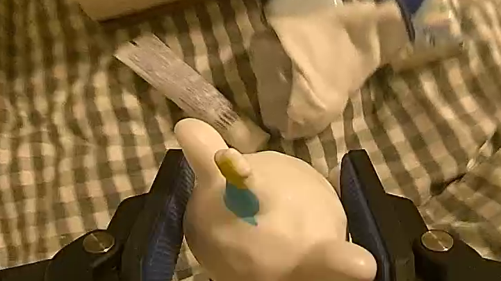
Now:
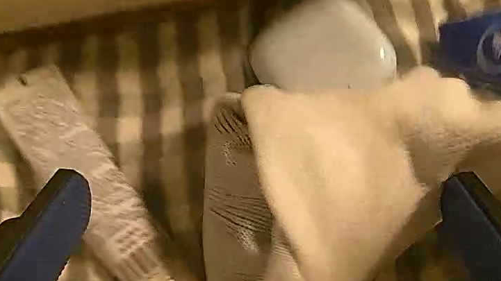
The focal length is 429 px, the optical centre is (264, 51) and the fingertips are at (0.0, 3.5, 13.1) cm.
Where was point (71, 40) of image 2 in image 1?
[154, 19]
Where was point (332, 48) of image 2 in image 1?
[307, 1]
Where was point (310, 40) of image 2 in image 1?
[295, 0]
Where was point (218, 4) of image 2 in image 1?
out of view
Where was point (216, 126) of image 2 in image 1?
[255, 45]
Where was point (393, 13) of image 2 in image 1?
out of view
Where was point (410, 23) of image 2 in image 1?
out of view
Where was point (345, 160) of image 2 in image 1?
[322, 41]
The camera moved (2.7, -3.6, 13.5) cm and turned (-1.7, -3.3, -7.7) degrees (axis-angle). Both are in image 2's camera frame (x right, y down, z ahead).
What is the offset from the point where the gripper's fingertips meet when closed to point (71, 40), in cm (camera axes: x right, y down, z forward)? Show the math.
In image 1: (154, 19)
Lens distortion: too large to triangulate
Depth by eye ≈ 16.9 cm
Right of the camera ≈ -8.2 cm
Down from the camera ≈ -0.4 cm
Offset = (right, down, depth) − fingertips = (-8.2, -0.4, 16.9) − (0.0, 3.5, 13.1) = (-8.2, -3.9, 3.8) cm
Between the fingers? no
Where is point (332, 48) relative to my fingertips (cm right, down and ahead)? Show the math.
In image 1: (307, 1)
Lens distortion: small
With the camera's turn undone = (307, 1) rotated by (1.7, 3.3, 7.7) degrees = (340, -4)
Parallax in y = -4 − 48 = -52 px
Pixels from centre = -4 − 51 = -55 px
Depth = (focal length × move down − pixels from centre × move ahead) ÷ parallax = (429 × (-3.6) − (-55) × 13.5) ÷ (-52) = (-1544.4 − (-742.5)) ÷ (-52) = -801.9 ÷ (-52) = 15.4 cm
Right of the camera = (x − centre x) × depth ÷ focal length = (332 − 264) × 15.4 ÷ 429 = 2.4 cm
Down from the camera = (y − centre y) × depth ÷ focal length = (48 − 51) × 15.4 ÷ 429 = -0.1 cm
Offset = (right, down, depth) − fingertips = (2.4, -0.1, 15.4) − (0.0, 3.5, 13.1) = (2.4, -3.6, 2.3) cm
Between the fingers? no
